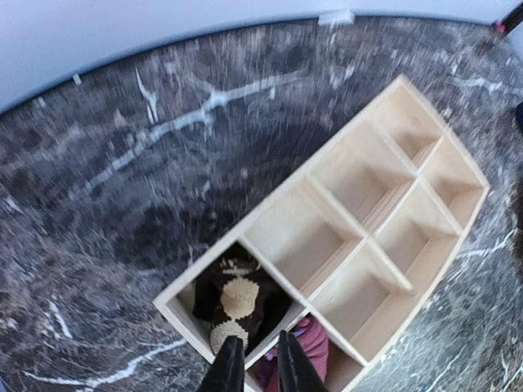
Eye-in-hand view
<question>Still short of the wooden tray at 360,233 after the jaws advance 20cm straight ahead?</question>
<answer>no</answer>
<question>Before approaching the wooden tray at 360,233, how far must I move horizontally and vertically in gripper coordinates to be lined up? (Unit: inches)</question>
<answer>right 3.3, down 1.2</answer>
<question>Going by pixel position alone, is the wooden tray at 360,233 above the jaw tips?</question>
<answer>yes</answer>
